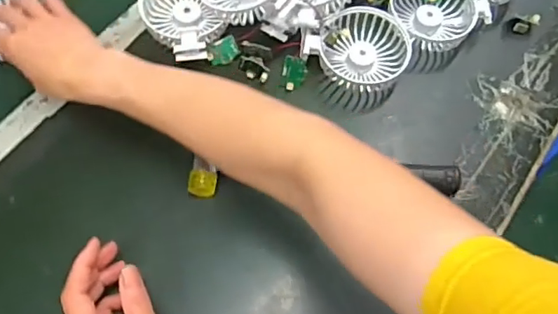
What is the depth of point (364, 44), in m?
0.51
